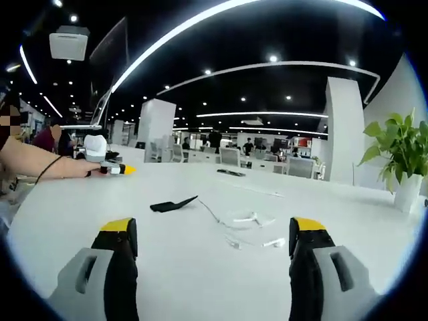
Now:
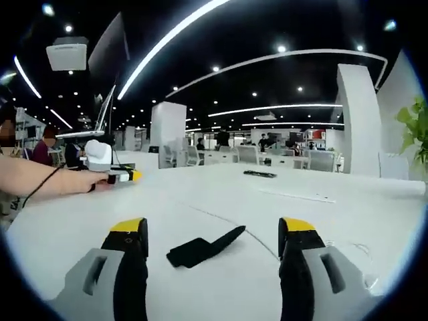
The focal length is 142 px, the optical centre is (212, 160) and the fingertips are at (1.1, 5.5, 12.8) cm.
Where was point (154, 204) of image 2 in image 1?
[142, 194]
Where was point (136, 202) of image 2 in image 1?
[126, 192]
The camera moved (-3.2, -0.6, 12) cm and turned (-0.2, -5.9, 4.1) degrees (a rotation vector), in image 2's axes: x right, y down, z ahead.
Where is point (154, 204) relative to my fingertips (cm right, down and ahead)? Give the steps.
In image 1: (142, 194)
Lens distortion: too large to triangulate
Depth by eye ~ 25.5 cm
Right of the camera ~ -11.7 cm
Down from the camera ~ 9.0 cm
From the fingertips = (right, down, depth) - fingertips = (-11.7, 9.0, 25.5) - (1.1, 5.5, 12.8) = (-12.8, 3.5, 12.7) cm
Between the fingers? no
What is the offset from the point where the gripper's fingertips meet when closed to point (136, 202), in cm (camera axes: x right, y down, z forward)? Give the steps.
In image 1: (126, 192)
Lens distortion: too large to triangulate
Depth by eye ~ 25.3 cm
Right of the camera ~ -15.7 cm
Down from the camera ~ 8.9 cm
From the fingertips = (right, down, depth) - fingertips = (-15.7, 8.9, 25.3) - (1.1, 5.5, 12.8) = (-16.8, 3.4, 12.5) cm
Between the fingers? no
